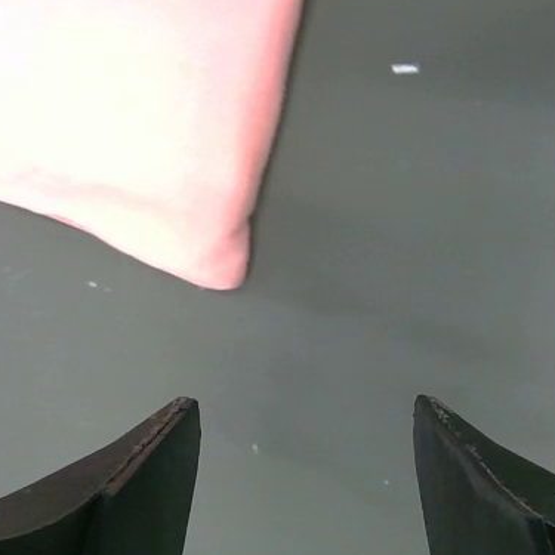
Which way is the fabric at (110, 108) from the fingertips, left or right, and how far? In m, please. Roughly is fine. Number only. Use signs: + is right. -0.07
how far do I still have to push forward to be even with the fabric
In m, please. Roughly is fine. Number only. 0.11
